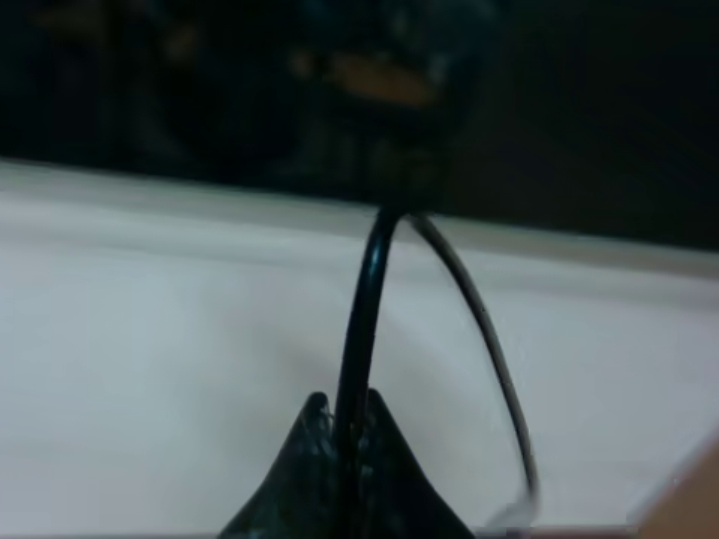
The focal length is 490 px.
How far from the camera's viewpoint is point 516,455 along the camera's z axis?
50.9 cm

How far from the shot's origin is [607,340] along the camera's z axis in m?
0.429

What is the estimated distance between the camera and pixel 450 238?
36.5cm

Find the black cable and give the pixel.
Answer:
(364,300)

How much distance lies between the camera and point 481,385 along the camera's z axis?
43.5cm

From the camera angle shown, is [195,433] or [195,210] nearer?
[195,210]

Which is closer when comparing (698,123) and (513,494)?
(698,123)

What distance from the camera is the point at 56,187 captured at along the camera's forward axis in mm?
301

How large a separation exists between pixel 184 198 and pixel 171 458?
0.785 feet

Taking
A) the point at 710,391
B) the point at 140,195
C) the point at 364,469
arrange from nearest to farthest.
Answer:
the point at 364,469 → the point at 140,195 → the point at 710,391

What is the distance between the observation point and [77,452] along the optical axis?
39.2 cm

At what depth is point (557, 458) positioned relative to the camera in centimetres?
52.6

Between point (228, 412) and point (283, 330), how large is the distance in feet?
0.320

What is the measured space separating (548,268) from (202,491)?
0.367m

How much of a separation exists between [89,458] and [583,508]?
0.552 meters

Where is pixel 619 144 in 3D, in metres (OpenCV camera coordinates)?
(0.202, -0.098, 0.388)

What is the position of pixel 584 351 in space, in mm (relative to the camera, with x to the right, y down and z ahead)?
(195, 71, 432)

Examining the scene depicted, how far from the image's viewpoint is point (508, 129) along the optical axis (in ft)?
1.241
